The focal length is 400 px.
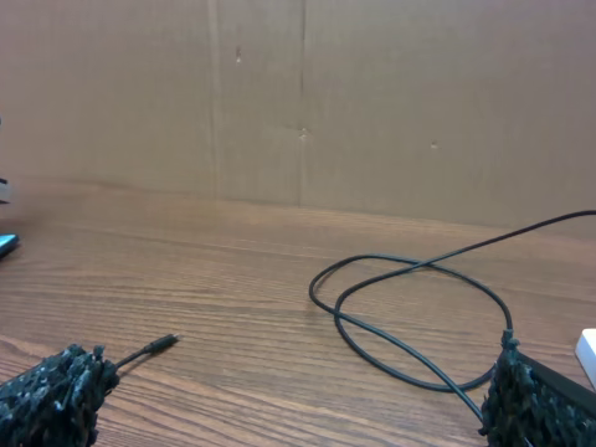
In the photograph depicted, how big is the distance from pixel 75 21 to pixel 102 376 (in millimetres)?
723

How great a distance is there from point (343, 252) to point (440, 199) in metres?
0.189

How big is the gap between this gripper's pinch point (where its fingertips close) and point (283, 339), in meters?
0.289

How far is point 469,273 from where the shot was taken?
47.6 cm

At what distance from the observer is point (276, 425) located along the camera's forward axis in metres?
0.292

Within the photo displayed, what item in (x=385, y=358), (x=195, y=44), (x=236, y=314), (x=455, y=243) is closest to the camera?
(x=385, y=358)

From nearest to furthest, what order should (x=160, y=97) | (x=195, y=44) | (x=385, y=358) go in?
1. (x=385, y=358)
2. (x=195, y=44)
3. (x=160, y=97)

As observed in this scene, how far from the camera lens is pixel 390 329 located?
387 millimetres

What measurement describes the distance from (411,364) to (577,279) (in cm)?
26.6

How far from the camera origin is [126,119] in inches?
26.97

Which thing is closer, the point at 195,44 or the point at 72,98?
the point at 195,44

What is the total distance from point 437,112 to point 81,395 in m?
0.562

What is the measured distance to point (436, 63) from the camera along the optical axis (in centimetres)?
53.4

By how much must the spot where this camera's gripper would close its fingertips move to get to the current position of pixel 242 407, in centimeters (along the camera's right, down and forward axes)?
(-4.2, 10.6, 21.1)

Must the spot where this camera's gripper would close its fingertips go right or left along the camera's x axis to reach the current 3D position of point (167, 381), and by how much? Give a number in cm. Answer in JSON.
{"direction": "left", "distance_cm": 10.7}

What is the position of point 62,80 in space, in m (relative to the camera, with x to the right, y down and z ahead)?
(-0.403, -0.246, 0.686)

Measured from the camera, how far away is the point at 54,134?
2.411 feet

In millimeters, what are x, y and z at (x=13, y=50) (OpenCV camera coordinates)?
(-490, -298, 688)

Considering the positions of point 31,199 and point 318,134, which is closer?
point 318,134

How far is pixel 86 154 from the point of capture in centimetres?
73.4

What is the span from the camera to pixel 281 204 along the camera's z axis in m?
0.669

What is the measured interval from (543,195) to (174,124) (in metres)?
0.572

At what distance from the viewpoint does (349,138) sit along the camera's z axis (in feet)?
1.974

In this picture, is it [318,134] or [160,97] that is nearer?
[318,134]

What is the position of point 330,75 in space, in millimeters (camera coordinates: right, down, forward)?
(47, -212, 574)

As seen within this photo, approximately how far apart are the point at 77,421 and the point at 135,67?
666 mm

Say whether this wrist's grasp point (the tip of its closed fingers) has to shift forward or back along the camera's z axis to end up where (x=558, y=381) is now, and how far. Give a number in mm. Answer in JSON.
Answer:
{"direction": "back", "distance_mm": 21}
